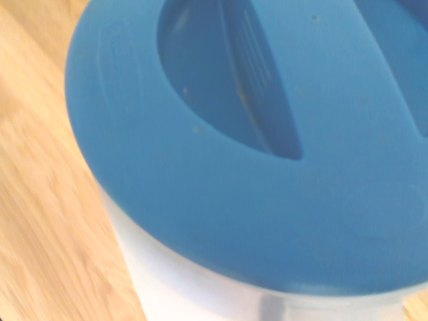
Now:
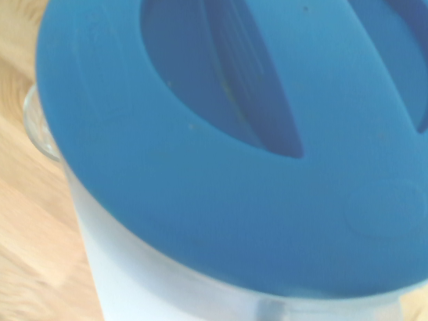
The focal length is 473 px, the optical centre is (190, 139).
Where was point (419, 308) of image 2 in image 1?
out of view
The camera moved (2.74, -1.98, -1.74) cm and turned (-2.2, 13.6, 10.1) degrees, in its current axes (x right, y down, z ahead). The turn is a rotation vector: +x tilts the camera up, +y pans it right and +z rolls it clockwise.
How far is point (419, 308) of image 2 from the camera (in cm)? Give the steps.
Same point in image 1: out of view, so can't triangulate
Estimated depth ≈ 54.0 cm
